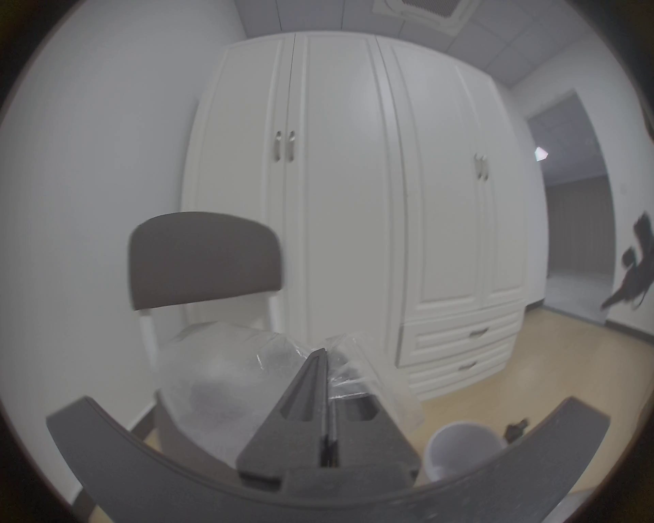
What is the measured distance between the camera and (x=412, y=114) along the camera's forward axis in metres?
0.510

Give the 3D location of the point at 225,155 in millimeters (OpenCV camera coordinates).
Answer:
(-352, -373, 504)

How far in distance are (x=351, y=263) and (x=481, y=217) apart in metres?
0.580

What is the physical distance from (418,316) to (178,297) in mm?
709

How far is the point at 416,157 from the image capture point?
0.528 meters

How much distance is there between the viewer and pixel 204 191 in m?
0.514

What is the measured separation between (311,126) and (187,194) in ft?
1.642

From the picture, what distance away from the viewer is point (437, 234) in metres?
0.557

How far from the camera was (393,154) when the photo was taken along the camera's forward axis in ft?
1.720

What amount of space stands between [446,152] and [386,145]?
25.6cm

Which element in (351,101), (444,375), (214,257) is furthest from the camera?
(444,375)

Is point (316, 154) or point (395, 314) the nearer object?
point (316, 154)

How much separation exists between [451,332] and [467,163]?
68.3 cm

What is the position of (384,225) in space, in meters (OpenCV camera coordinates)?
(0.186, -0.117, 0.546)

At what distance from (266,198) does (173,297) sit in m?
0.383

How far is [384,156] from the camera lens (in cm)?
52.4

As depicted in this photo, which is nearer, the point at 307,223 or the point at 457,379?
the point at 307,223

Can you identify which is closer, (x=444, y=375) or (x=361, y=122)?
(x=361, y=122)

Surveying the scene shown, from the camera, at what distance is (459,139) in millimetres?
523

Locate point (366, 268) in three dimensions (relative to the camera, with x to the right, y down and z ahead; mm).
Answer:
(127, 20, 556)

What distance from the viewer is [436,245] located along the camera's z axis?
560 millimetres

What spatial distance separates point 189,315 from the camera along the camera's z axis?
0.541 meters

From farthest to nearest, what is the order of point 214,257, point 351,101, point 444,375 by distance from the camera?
point 444,375
point 351,101
point 214,257
